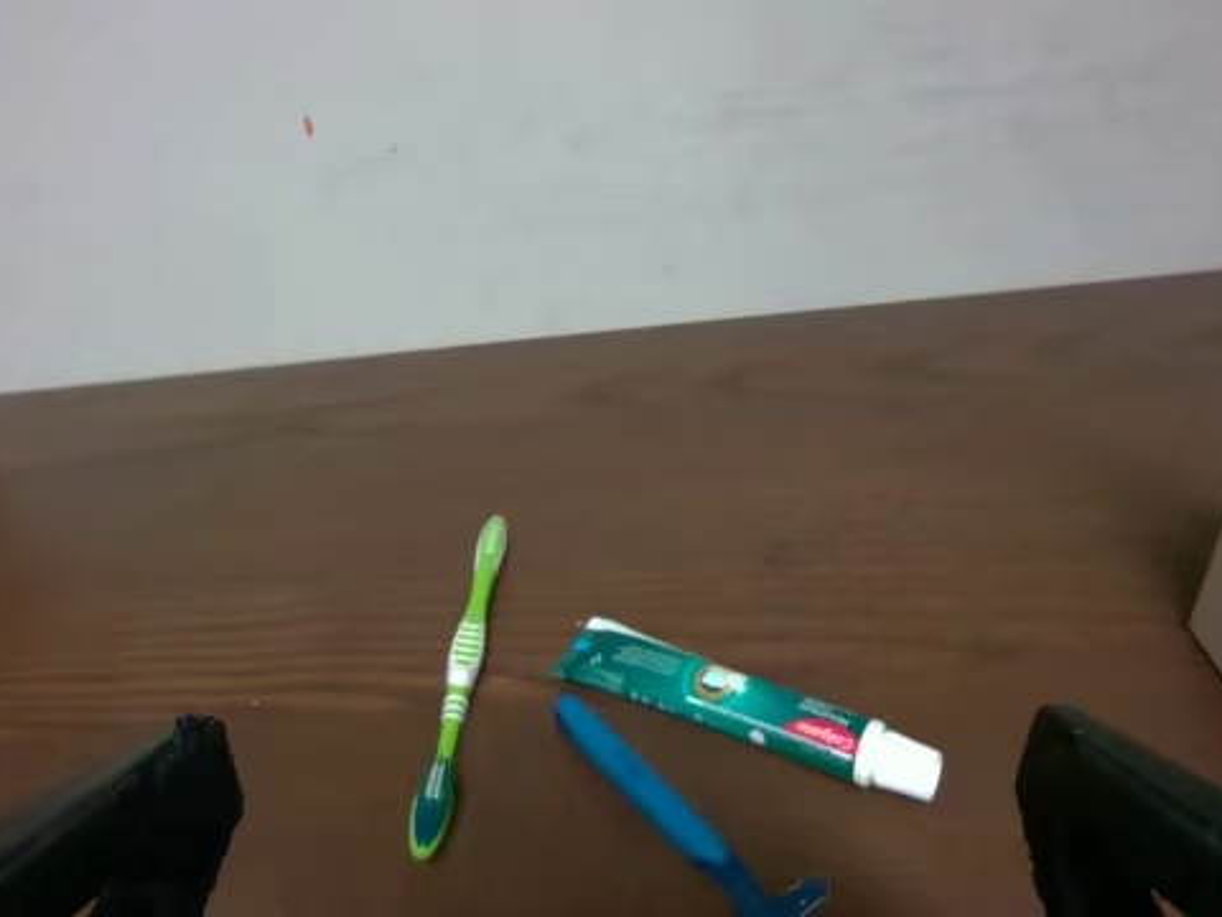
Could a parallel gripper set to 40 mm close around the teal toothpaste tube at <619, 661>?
Yes
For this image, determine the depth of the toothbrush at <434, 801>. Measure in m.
0.274 m
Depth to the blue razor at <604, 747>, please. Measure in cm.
28.1 cm
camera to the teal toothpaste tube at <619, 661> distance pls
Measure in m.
0.316 m
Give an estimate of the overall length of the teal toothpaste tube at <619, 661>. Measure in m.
0.141 m
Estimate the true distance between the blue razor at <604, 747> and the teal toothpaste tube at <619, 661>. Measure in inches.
1.6 in
